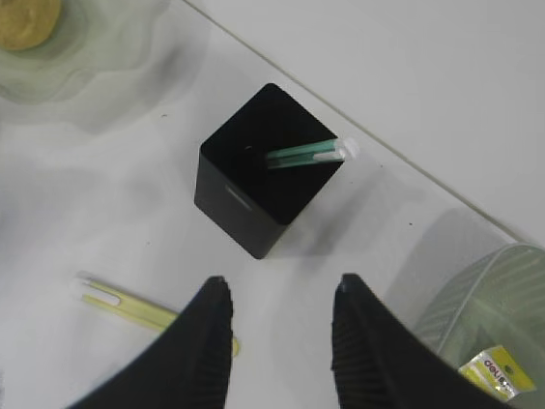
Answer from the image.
### How far away does point column 156, row 309 sit from the point where this was shot?
Approximately 35.2 centimetres.

### Which of the two, point column 293, row 391 or point column 400, row 43, is further from the camera?
Point column 400, row 43.

### What distance is point column 63, row 260 from the camera at?
Approximately 36.0 centimetres.

### How far does point column 179, row 139 lie from the point of view of this shot?
Approximately 40.6 centimetres.

### Who is nearer to the camera, point column 409, row 216 or point column 471, row 276?
Point column 471, row 276.

### How far apart are point column 293, row 391 and point column 471, row 276 in real space, point to point?
Approximately 15.2 centimetres.

### I need the actual distance from point column 400, row 43 to point column 63, row 260, not the on-screen one.
Approximately 37.5 centimetres.

